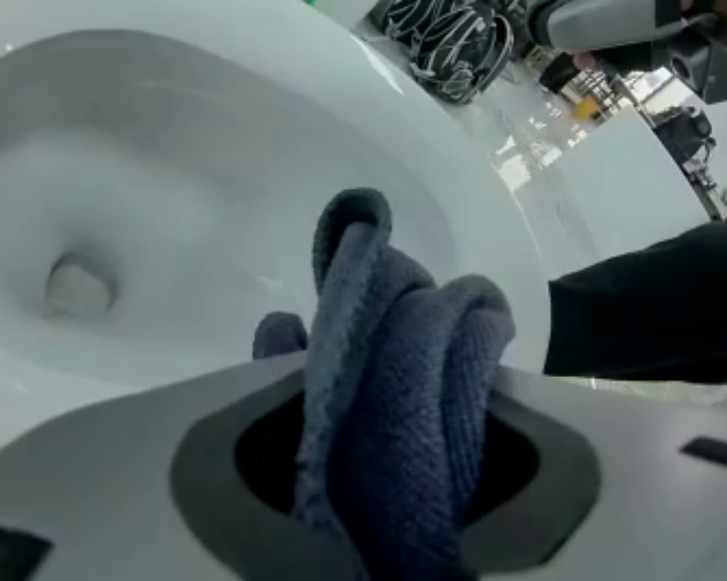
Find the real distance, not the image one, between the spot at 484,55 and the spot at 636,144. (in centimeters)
The 3D distance between the spot at 484,55 and the spot at 636,144 comes to 112.3 cm.
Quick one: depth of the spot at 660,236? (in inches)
The estimated depth of the spot at 660,236 from the camera is 52.1 in.
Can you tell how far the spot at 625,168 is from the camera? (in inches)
The spot at 625,168 has a depth from the camera of 56.0 in.
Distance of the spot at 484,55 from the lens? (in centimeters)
The spot at 484,55 sits 98.0 cm from the camera.
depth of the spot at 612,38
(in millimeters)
In camera coordinates, the spot at 612,38 has a depth of 104 mm.
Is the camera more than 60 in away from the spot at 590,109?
Yes
